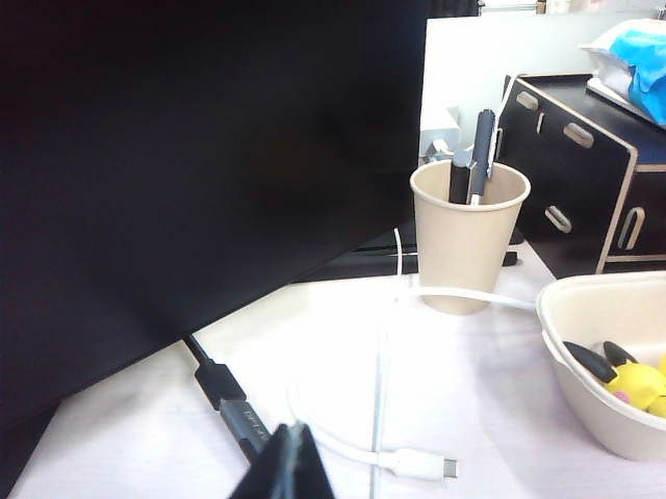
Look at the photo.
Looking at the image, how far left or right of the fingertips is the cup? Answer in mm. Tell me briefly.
Estimate: 84 millimeters to the right.

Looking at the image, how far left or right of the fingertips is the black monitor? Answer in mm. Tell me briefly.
Estimate: 57 millimeters to the left.

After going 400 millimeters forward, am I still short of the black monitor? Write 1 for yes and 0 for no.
0

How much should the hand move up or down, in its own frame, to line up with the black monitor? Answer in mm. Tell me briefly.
Around 14 millimeters up, I think.

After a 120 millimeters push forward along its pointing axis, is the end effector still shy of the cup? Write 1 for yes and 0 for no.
1

